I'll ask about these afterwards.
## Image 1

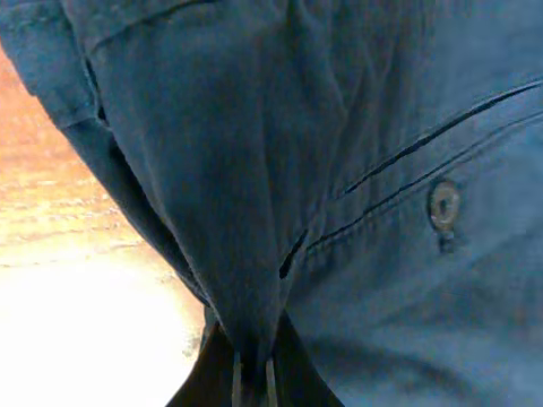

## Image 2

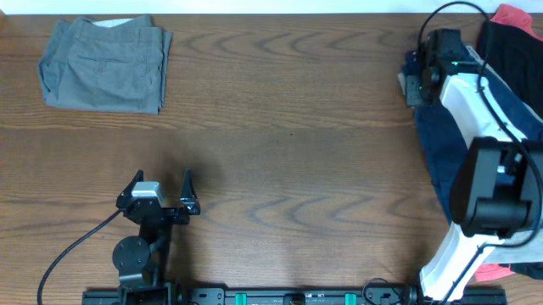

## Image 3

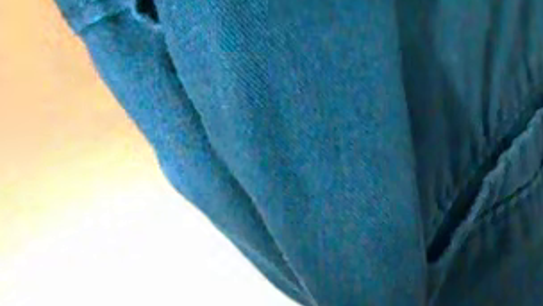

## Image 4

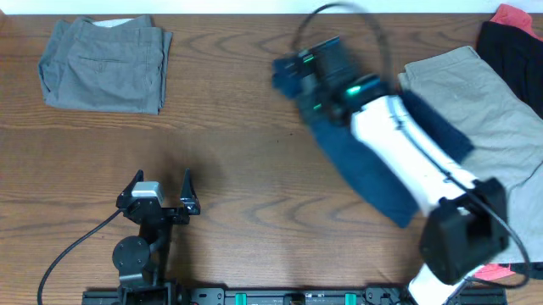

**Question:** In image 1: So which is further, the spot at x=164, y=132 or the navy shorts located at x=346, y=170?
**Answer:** The navy shorts located at x=346, y=170.

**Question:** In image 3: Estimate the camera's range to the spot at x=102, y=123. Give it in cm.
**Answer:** Its depth is about 26.3 cm.

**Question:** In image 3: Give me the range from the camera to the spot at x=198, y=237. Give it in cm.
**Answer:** Maybe 25.1 cm.

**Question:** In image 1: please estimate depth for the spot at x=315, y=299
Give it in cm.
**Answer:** It's roughly 16.5 cm from the lens.

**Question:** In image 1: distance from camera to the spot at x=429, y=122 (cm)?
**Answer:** 17.6 cm or so.

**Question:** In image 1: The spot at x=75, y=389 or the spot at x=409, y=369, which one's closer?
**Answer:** the spot at x=75, y=389

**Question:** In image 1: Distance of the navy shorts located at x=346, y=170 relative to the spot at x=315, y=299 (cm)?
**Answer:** I'd say 6.0 cm.

